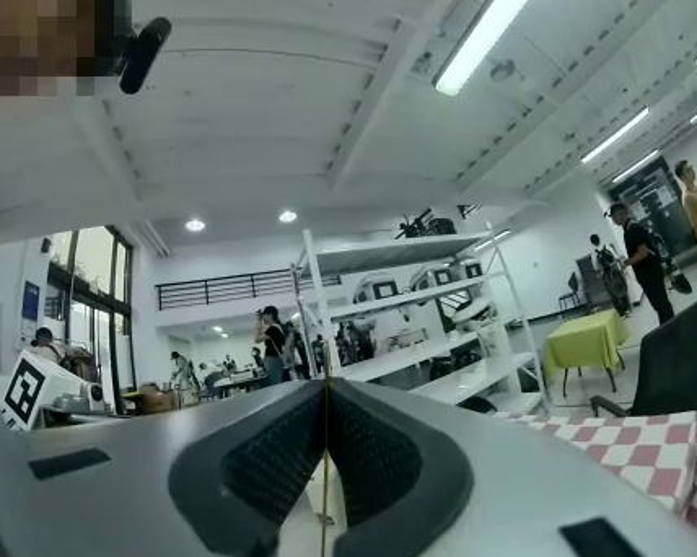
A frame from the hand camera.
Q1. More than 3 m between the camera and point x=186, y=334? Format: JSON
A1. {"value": true}

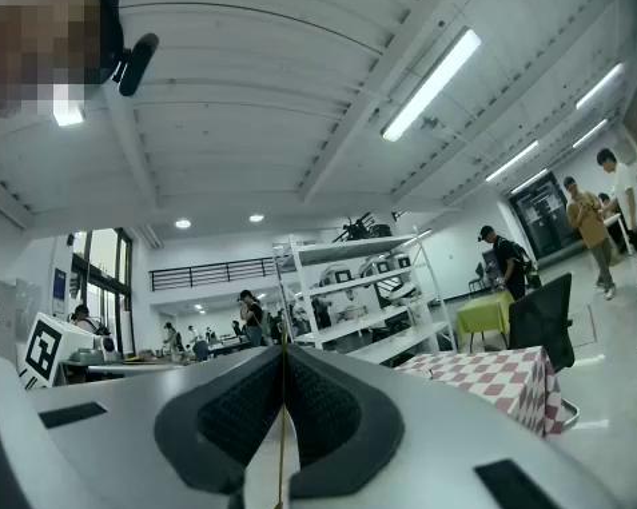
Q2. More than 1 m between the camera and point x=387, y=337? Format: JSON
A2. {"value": true}

